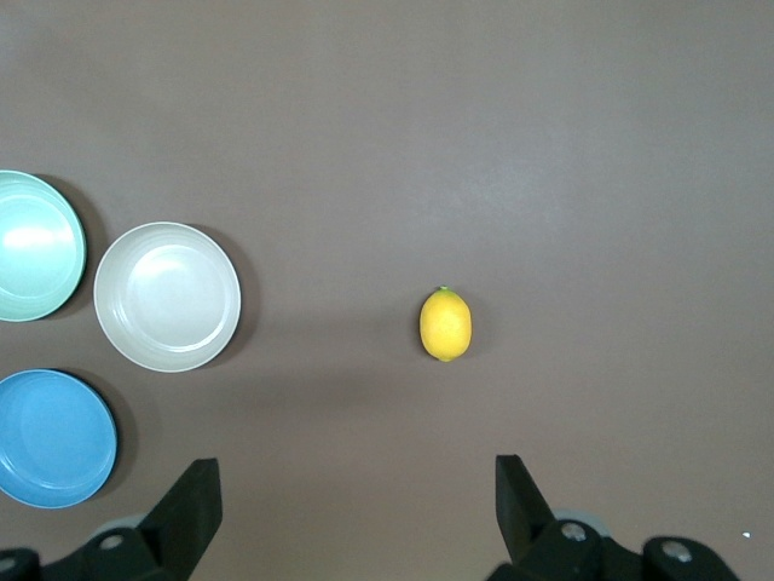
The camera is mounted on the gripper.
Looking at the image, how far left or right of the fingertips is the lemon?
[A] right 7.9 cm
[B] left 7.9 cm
[A]

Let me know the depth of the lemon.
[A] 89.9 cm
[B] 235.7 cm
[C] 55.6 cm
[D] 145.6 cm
[C]

